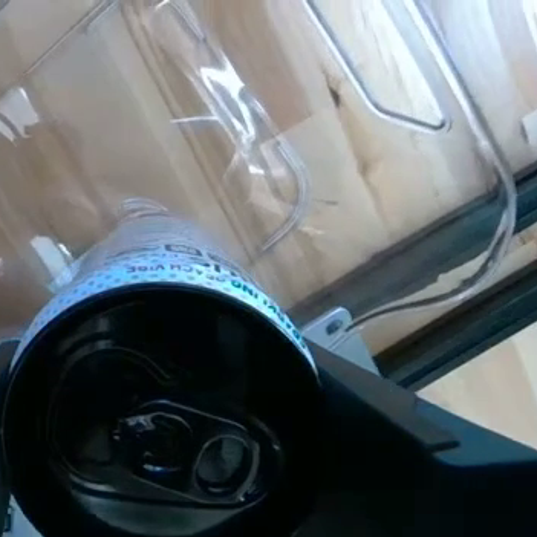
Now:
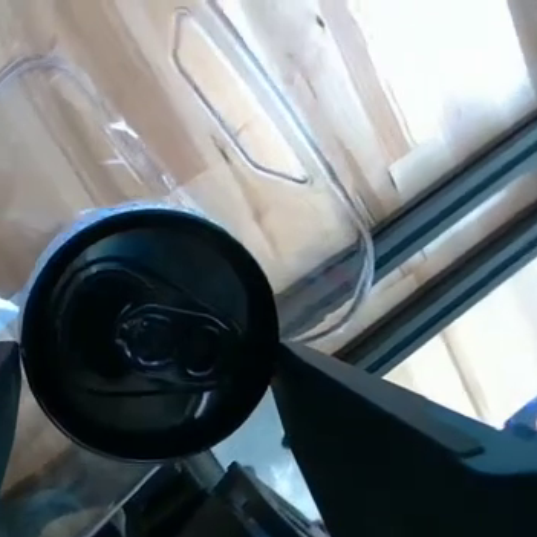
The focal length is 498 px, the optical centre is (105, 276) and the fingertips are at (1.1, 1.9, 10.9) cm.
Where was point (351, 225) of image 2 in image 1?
[482, 177]
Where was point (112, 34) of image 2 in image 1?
out of view
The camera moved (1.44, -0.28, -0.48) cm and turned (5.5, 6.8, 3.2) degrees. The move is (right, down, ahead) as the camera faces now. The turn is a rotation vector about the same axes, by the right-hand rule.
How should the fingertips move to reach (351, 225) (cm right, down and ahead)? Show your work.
Match in image 1: (482, 177)
Lens distortion: too large to triangulate
Depth by eye ≈ 30.2 cm
Right of the camera = (x − centre x) × depth / focal length = (351 − 105) × 30.2 / 498 = 14.9 cm
Down from the camera = (y − centre y) × depth / focal length = (225 − 276) × 30.2 / 498 = -3.1 cm
Offset = (right, down, depth) − fingertips = (14.9, -3.1, 30.2) − (1.1, 1.9, 10.9) = (13.8, -5.0, 19.3) cm
Between the fingers? no
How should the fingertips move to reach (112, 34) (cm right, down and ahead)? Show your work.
Match in image 1: out of view, so can't triangulate
Depth by eye ≈ 25.1 cm
Right of the camera = (x − centre x) × depth / focal length = (112 − 105) × 25.1 / 498 = 0.4 cm
Down from the camera = (y − centre y) × depth / focal length = (34 − 276) × 25.1 / 498 = -12.2 cm
Offset = (right, down, depth) − fingertips = (0.4, -12.2, 25.1) − (1.1, 1.9, 10.9) = (-0.7, -14.1, 14.2) cm
Between the fingers? no
